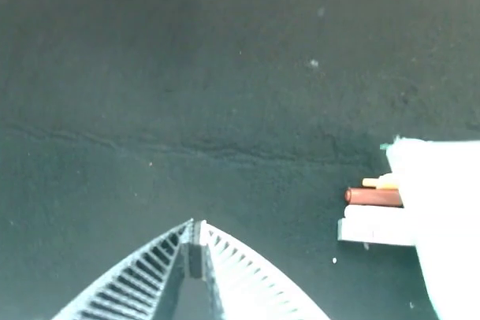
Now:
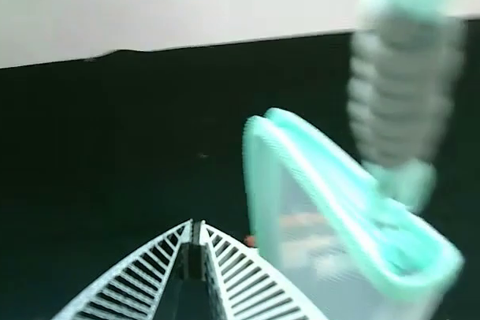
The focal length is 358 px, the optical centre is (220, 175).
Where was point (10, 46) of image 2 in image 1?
out of view
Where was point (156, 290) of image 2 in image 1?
on the gripper
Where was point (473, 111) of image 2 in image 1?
out of view
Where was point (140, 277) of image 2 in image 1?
on the gripper
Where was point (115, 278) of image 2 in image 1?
on the gripper
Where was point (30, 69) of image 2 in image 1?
out of view
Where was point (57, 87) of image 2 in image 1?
out of view
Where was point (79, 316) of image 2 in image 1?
on the gripper
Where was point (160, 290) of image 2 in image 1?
on the gripper
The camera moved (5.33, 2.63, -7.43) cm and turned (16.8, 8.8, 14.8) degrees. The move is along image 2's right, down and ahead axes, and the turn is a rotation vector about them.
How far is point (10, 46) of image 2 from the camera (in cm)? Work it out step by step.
In image 1: out of view, so can't triangulate
Estimated depth ~ 45.7 cm
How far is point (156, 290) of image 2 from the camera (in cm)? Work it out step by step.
In image 1: it moves with the camera, so can't triangulate
Estimated depth ~ 10.0 cm
